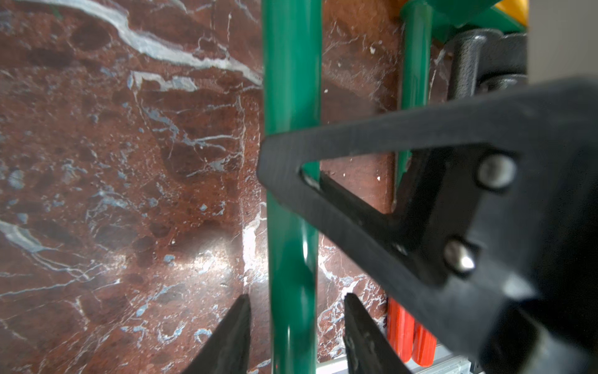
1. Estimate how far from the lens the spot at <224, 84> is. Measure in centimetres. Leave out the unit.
14.5
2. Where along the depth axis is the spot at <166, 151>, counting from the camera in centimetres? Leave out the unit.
13.4
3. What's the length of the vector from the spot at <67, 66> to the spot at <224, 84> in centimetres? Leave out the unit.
8.0
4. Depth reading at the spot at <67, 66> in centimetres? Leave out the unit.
11.1
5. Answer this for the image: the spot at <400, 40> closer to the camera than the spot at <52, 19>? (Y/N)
N
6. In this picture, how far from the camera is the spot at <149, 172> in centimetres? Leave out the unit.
13.2
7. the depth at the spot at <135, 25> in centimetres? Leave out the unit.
12.1
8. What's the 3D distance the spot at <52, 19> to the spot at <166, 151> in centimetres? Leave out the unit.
7.7
